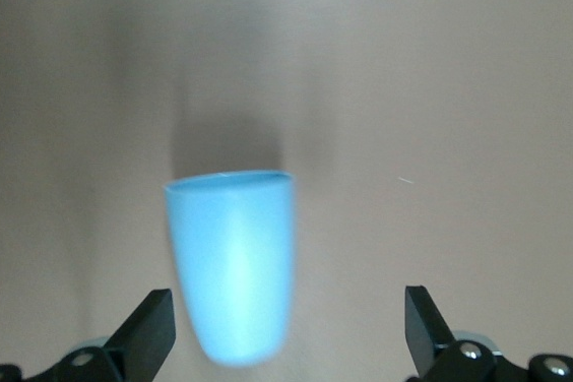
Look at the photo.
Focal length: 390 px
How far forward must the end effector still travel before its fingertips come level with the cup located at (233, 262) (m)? About 0.039 m.
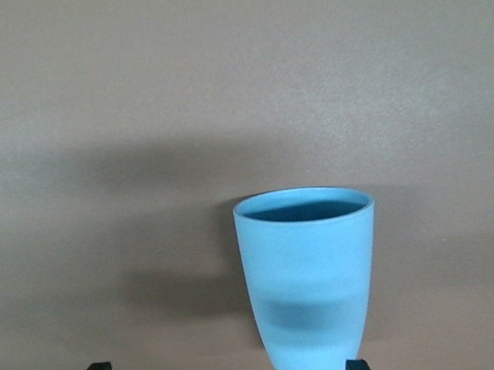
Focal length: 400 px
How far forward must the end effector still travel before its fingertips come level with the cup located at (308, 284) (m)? About 0.044 m.
